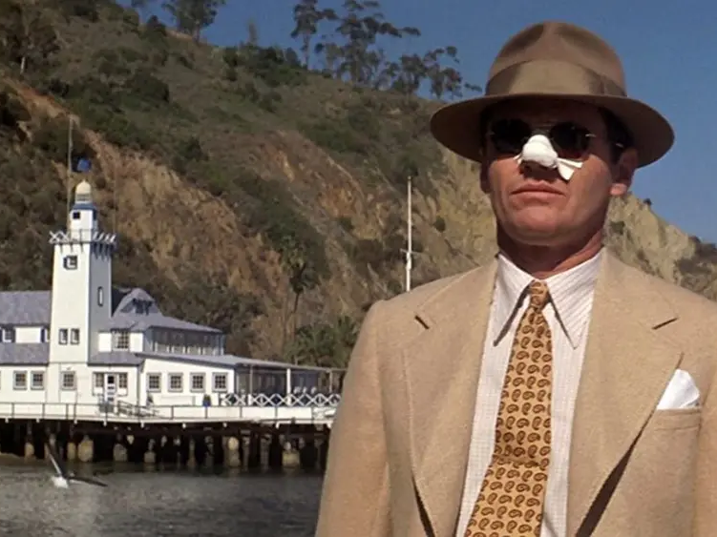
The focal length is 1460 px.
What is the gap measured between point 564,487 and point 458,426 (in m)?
0.25

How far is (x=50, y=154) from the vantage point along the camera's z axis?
257 feet

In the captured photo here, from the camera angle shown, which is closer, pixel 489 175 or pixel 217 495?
pixel 489 175

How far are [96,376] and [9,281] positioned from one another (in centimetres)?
1509

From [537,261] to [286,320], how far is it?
251 feet

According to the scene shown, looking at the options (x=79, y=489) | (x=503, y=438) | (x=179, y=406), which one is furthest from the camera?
(x=179, y=406)

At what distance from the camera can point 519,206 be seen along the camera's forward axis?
3.05m

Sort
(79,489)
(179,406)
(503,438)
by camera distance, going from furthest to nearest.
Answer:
(179,406) > (79,489) > (503,438)

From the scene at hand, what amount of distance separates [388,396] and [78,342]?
49304 mm

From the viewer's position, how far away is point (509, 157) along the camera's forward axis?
3110mm

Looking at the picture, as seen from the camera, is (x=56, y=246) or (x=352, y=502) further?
(x=56, y=246)

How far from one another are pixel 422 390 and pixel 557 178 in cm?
53

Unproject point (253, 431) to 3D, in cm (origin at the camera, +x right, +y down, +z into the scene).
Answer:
(-346, 538, 4812)

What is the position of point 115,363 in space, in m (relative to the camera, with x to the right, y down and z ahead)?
(-8.42, 3.31, 50.65)

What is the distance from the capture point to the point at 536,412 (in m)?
2.97

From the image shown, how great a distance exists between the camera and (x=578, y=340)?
9.99 feet

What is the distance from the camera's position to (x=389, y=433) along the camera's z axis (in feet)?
10.2

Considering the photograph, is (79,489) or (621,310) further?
(79,489)

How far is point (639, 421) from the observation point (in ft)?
9.39

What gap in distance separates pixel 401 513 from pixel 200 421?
147ft

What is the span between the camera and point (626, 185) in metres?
3.35

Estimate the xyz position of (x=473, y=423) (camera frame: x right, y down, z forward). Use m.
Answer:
(0.24, 0.32, 3.03)

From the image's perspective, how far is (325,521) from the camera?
318cm
